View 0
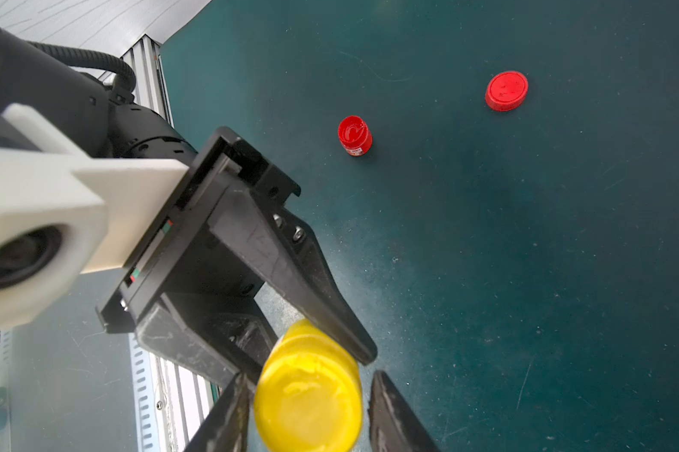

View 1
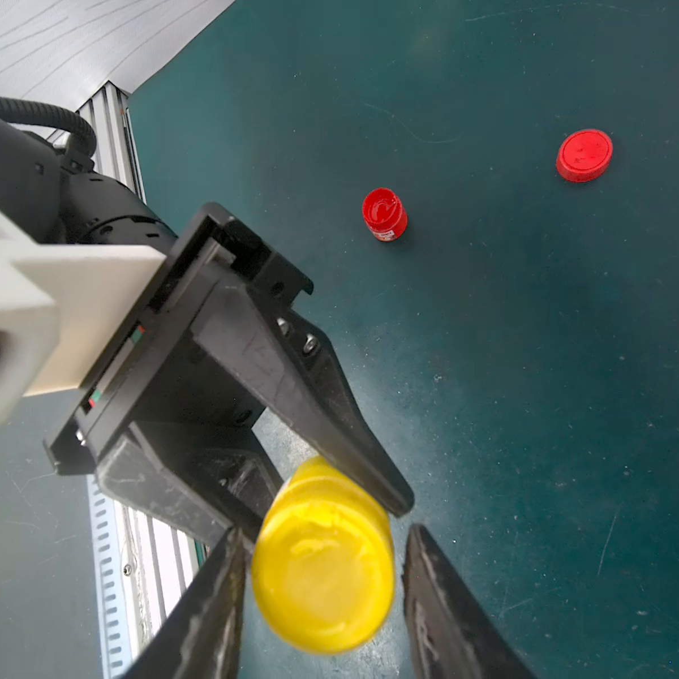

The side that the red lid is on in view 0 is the right.
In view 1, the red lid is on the right.
